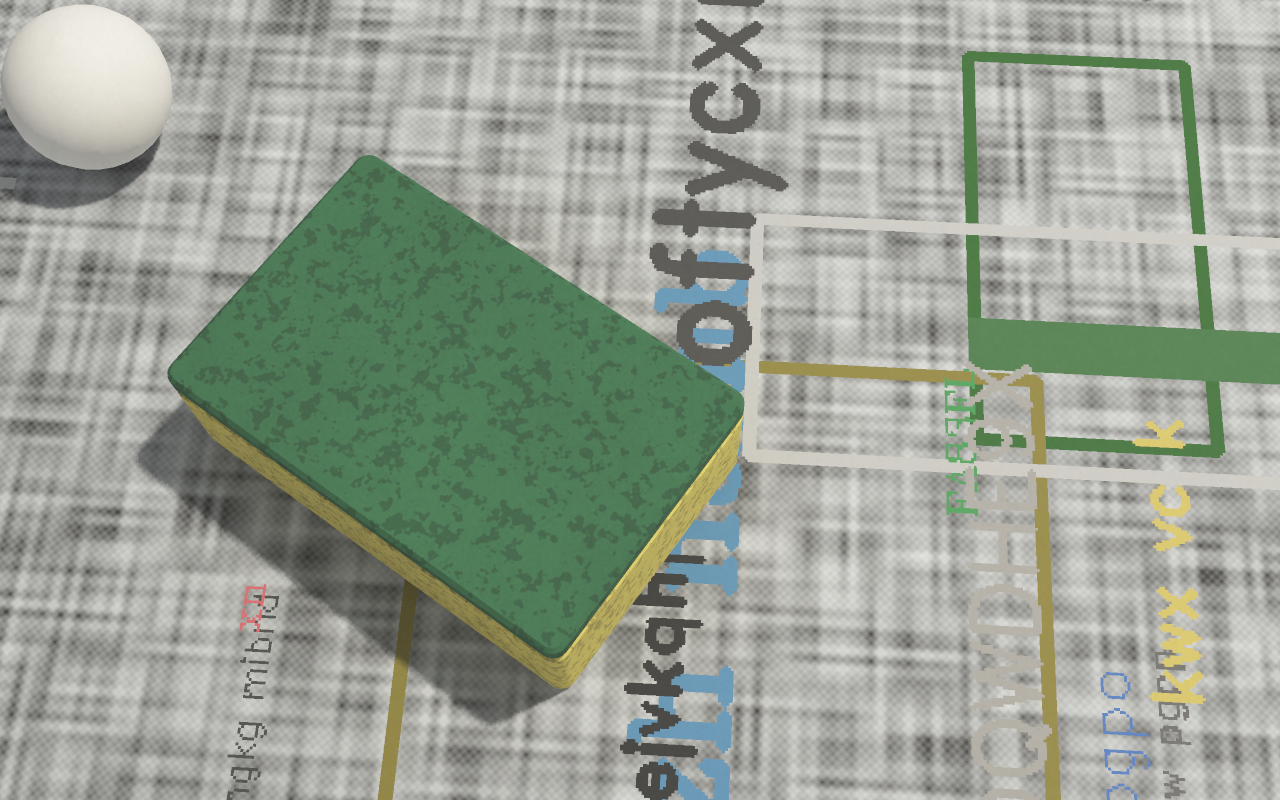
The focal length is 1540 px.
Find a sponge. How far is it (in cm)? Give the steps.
Location: (464, 415)
Endpoints: (264, 261), (667, 555)
Apparent span = √((667 - 264)² + (555 - 261)²) = 499 px
Real span ≈ 11.1 cm
Distance = focal length · real span / apparent span = 1540 · 11.1 / 499 = 34.3 cm
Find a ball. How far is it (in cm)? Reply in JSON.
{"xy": [86, 87], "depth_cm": 36.0}
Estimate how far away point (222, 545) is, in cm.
35.4
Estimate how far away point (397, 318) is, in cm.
33.5
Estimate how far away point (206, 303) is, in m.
0.378
